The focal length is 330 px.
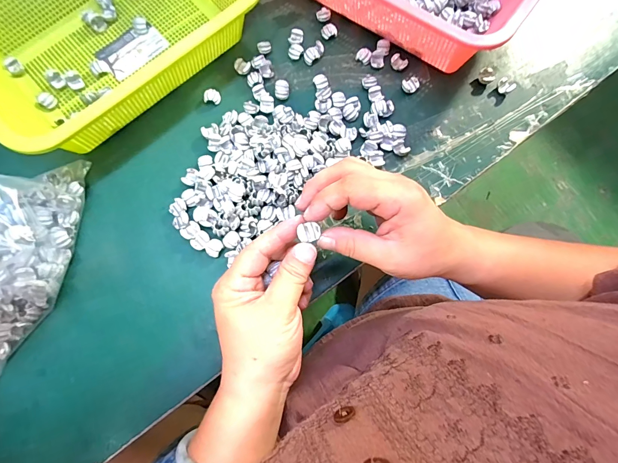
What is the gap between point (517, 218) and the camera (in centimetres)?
108.6

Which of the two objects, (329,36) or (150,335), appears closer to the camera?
(150,335)

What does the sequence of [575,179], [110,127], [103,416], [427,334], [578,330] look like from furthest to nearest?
1. [575,179]
2. [110,127]
3. [103,416]
4. [427,334]
5. [578,330]

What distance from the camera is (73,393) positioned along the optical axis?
28.5 centimetres

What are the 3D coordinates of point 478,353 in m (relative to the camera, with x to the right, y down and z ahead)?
(0.090, 0.065, 0.177)

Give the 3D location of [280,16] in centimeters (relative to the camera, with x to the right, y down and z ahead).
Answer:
(-3.2, -24.7, 38.2)

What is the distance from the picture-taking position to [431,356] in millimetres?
193

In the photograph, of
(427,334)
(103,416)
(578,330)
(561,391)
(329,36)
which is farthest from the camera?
(329,36)

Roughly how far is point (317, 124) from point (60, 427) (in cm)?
35.2

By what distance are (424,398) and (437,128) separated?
26.8cm

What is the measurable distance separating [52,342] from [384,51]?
430 mm

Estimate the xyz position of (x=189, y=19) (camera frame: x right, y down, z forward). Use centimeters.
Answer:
(-13.4, -23.9, 37.2)

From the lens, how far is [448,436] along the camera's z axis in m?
0.15

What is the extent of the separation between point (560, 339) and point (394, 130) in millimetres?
233

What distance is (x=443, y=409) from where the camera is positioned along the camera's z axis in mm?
166

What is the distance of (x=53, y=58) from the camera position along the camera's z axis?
356 millimetres

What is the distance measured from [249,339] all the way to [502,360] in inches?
5.63

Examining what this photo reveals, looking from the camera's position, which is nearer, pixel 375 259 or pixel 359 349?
pixel 375 259

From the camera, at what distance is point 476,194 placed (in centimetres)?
108.7

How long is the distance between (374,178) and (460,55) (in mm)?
217

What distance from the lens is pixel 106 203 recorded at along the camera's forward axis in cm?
32.7

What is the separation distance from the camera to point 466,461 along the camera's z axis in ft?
0.47

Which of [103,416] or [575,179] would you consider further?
[575,179]
